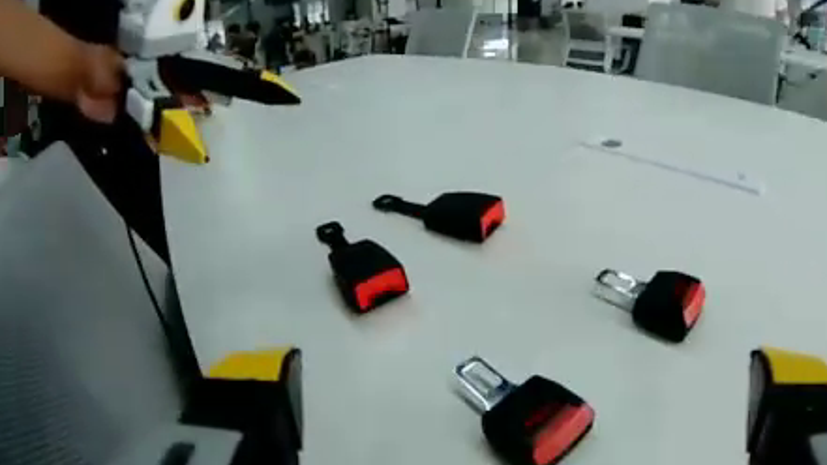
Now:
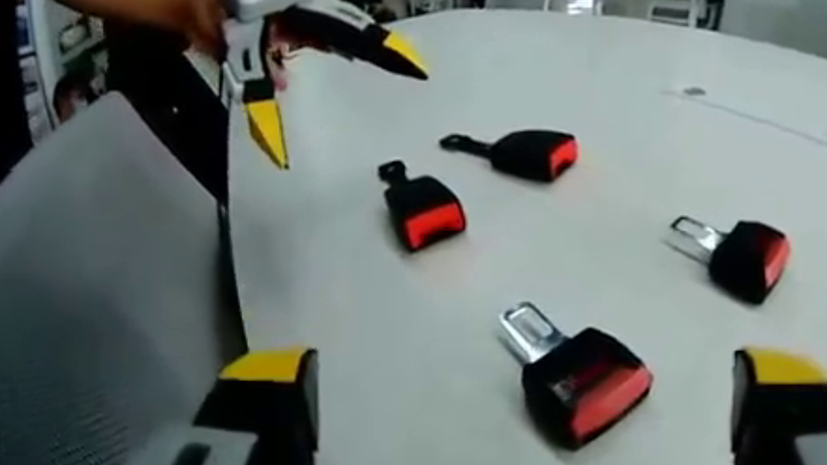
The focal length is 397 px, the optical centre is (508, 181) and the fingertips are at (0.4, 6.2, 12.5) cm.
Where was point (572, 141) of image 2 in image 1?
[500, 203]
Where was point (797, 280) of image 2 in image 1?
[714, 319]
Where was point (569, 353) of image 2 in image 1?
[520, 398]
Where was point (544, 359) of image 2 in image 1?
[499, 405]
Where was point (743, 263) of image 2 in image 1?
[663, 308]
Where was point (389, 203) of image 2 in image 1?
[333, 266]
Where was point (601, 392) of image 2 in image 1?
[553, 429]
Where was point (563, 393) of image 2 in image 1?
[522, 431]
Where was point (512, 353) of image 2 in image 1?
[469, 403]
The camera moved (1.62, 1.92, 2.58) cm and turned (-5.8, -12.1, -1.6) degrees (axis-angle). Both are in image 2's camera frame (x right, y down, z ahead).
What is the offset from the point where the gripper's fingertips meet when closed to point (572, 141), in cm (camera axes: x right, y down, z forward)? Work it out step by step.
In image 1: (500, 203)
Lens distortion: small
Corrected for the turn = (500, 203) rotated by (5.8, 12.1, 1.6) degrees = (585, 164)
Disparity in y = 164 - 141 = 23 px
Pixels from centre = 164 - 181 = -17 px
Depth = (focal length × move down - pixels from centre × move ahead) / disparity = (397 × 1.92 - (-17) × 2.58) / 23 = (762.24 - (-43.86)) / 23 = 806.1 / 23 = 35.0 cm
Right of the camera = (x - centre x) × depth / focal length = (572 - 508) × 35.0 / 397 = 5.6 cm
Down from the camera = (y - centre y) × depth / focal length = (141 - 181) × 35.0 / 397 = -3.5 cm
From the fingertips = (right, down, depth) - fingertips = (5.6, -3.5, 35.0) - (0.4, 6.2, 12.5) = (5.2, -9.7, 22.5) cm
Between the fingers? no
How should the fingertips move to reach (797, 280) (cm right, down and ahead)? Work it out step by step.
In image 1: (714, 319)
Lens distortion: too large to triangulate
Depth ≈ 21.3 cm
Right of the camera ≈ 19.8 cm
Down from the camera ≈ 6.8 cm
From the fingertips = (right, down, depth) - fingertips = (19.8, 6.8, 21.3) - (0.4, 6.2, 12.5) = (19.4, 0.6, 8.8) cm
Between the fingers? no
